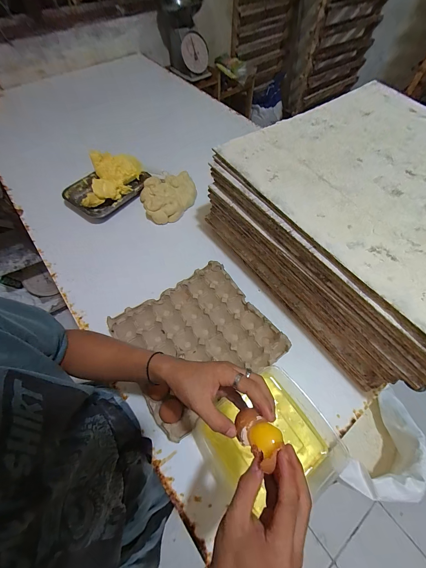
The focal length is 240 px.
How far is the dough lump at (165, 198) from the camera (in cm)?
79.7
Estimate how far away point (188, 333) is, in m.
0.529
